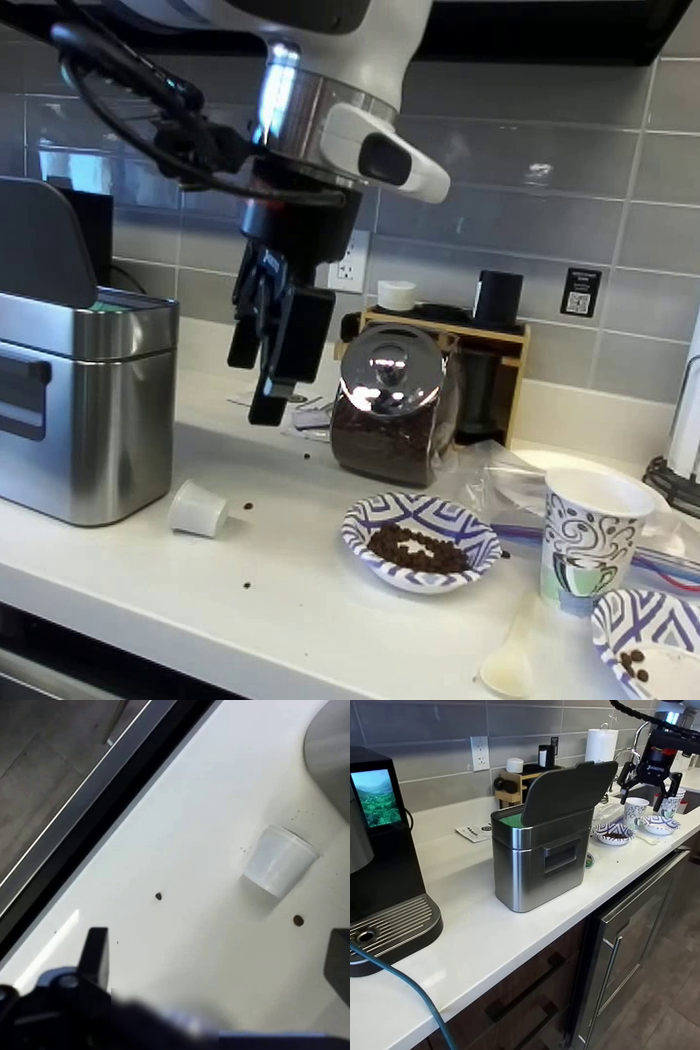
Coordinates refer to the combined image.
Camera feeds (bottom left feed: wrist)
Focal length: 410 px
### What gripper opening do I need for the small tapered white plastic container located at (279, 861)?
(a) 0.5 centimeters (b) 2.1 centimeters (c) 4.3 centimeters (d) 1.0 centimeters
c

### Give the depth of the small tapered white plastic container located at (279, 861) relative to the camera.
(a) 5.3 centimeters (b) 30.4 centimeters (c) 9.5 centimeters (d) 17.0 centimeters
b

